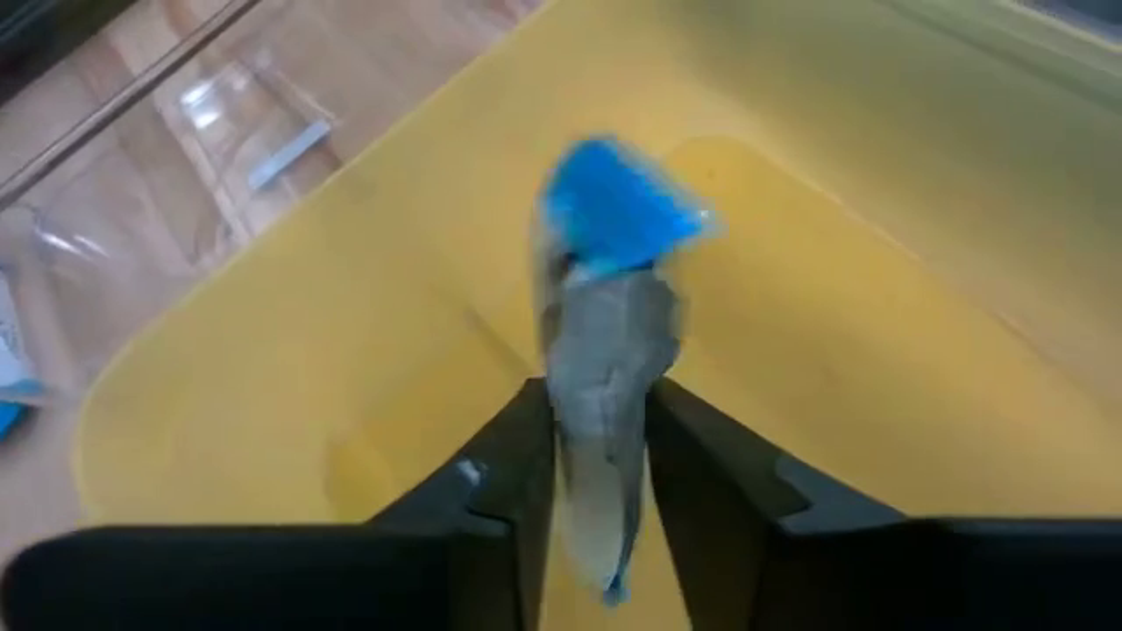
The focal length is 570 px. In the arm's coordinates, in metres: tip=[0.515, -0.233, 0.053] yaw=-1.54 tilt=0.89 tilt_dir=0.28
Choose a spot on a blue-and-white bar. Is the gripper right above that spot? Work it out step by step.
Blue-and-white bar: at (603, 333)
Spot straight below the gripper: (611, 408)
Gap right in the image ≈ 0.004 m
Gap up in the image ≈ 0.005 m
Image right, in the arm's axes = (cos(yaw), sin(yaw)) = (cos(-1.54), sin(-1.54)) = (0.031, -1.000)
Image up, in the arm's axes = (-sin(yaw), cos(yaw)) = (1.000, 0.031)
Move = gap right × image right + gap up × image up = 0.004 × (0.031, -1.000) + 0.005 × (1.000, 0.031) = (0.005, -0.004) m
Target = tip + move = (0.515, -0.233) + (0.005, -0.004) = (0.520, -0.237) m
Distance to move = √(0.005² + (-0.004)²) = 0.006 m
Lined up (within 0.02 m)? 0.006 < 0.02, so yes
